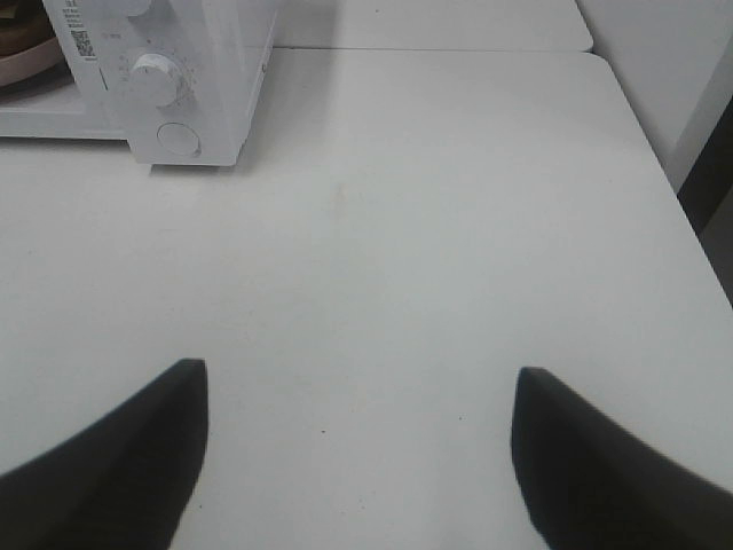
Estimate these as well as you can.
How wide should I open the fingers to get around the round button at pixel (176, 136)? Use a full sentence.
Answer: The round button at pixel (176, 136) measures 3.5 centimetres across.
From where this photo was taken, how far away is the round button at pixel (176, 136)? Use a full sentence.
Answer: Along the camera's viewing axis, the round button at pixel (176, 136) is 50.0 centimetres out.
